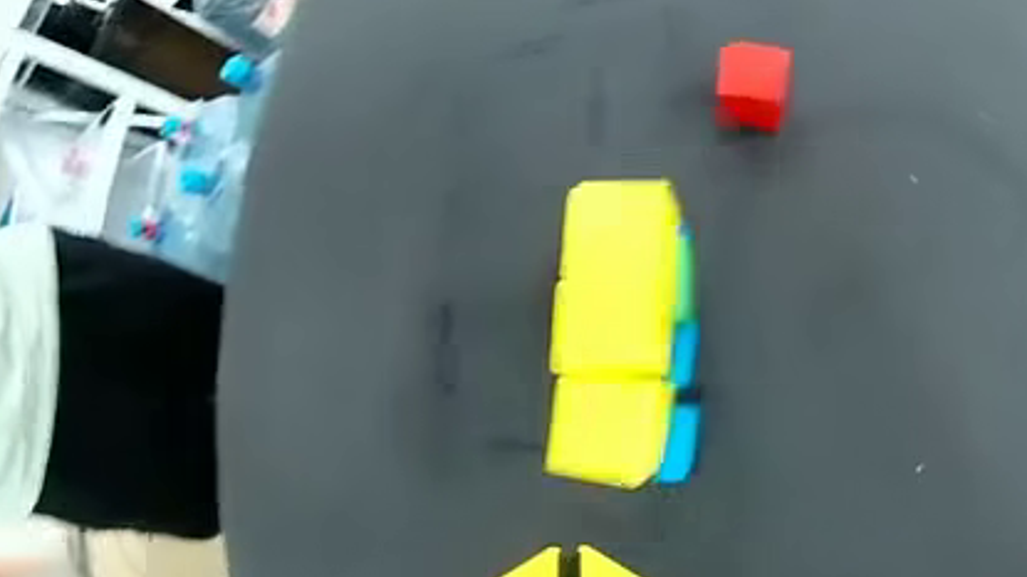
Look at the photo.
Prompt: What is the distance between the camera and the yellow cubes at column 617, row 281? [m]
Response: 0.156 meters.

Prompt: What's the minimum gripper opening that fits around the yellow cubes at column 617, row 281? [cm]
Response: 3.5 centimeters.

